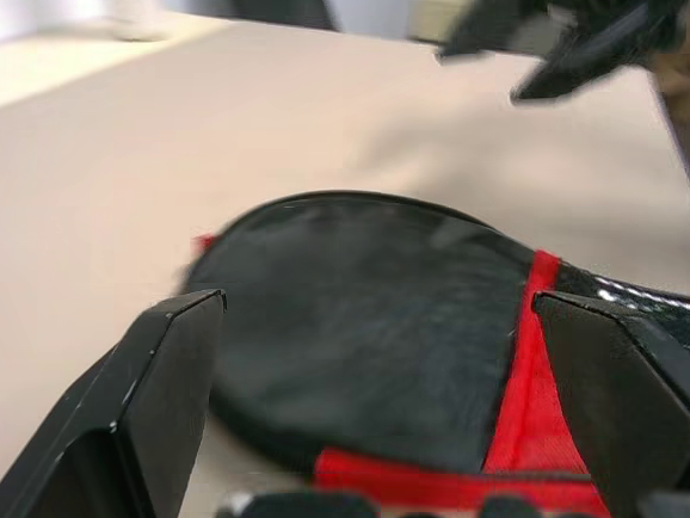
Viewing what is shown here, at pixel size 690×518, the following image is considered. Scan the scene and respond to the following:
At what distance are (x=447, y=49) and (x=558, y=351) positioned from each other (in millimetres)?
191

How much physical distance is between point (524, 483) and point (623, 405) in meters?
0.10

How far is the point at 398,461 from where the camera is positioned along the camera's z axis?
0.523ft

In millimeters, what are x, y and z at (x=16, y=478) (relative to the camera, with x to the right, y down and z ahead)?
(-39, 26, 54)

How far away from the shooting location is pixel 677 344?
0.07m

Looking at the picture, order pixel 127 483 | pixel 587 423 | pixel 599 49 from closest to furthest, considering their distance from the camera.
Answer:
pixel 127 483, pixel 587 423, pixel 599 49

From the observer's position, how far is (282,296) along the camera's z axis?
23.0 centimetres

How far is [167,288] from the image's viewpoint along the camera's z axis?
0.26 meters

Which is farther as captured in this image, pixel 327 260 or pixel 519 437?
pixel 327 260

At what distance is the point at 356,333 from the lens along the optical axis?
0.690 feet

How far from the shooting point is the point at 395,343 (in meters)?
0.20

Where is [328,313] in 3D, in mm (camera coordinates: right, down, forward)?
(-7, 25, 221)

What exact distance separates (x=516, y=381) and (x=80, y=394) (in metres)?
0.16

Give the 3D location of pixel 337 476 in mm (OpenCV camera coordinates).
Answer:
(-3, 72, 154)

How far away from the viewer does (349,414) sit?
175 mm

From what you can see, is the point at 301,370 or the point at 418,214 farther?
the point at 418,214

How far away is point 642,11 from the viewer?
0.21m

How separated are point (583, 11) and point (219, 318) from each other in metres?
0.24

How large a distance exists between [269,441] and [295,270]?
0.10 meters

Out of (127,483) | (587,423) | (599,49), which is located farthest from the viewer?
(599,49)

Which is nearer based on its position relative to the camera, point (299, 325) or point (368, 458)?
point (368, 458)

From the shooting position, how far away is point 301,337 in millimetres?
209
